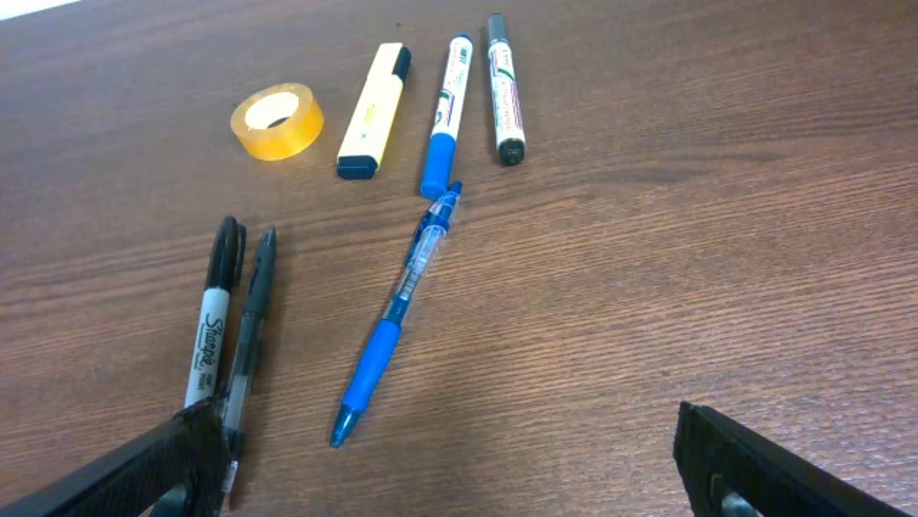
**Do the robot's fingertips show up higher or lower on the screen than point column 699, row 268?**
Lower

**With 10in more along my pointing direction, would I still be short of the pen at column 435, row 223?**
No

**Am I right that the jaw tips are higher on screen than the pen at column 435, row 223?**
No

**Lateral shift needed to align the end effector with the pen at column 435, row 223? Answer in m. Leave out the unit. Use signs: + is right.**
-0.011

